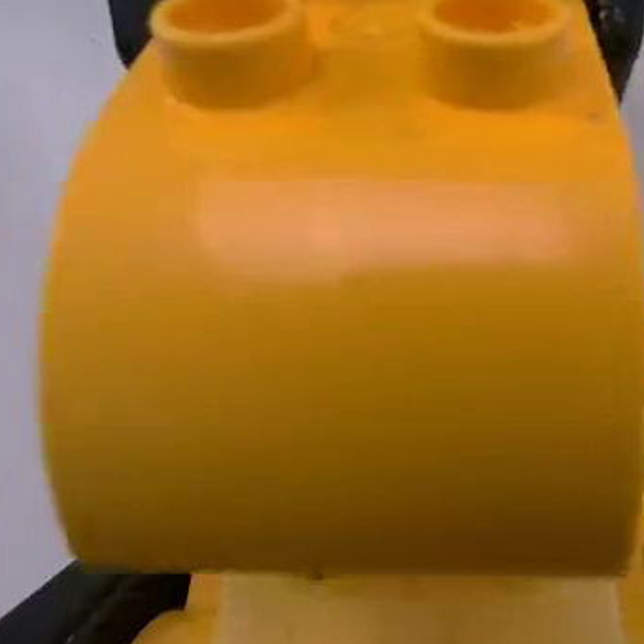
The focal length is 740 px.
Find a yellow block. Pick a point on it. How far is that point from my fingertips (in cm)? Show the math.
Where the fingertips would meet: at (438, 522), depth ≈ 9.5 cm
Yellow block: at (344, 325), depth ≈ 4.0 cm
Ahead = object depth - fingertip depth = 4.0 - 9.5 = -5.5 cm
Right of the fingertips ≈ -0.5 cm
Down from the fingertips ≈ -3.1 cm
Total distance = sqrt(ahead^2 + right^2 + down^2) = sqrt((-5.5)^2 + (-0.5)^2 + (-3.1)^2) = 6.3 cm
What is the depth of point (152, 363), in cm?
4.0
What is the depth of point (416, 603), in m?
0.057
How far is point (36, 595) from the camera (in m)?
0.064
